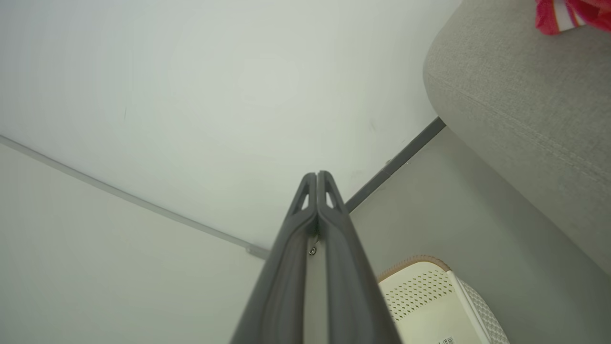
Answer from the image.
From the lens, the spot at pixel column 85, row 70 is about 67 centimeters away.
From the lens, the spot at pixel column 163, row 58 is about 65 centimeters away.
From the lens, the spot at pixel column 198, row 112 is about 75 centimeters away.
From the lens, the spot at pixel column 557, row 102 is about 20 centimeters away.
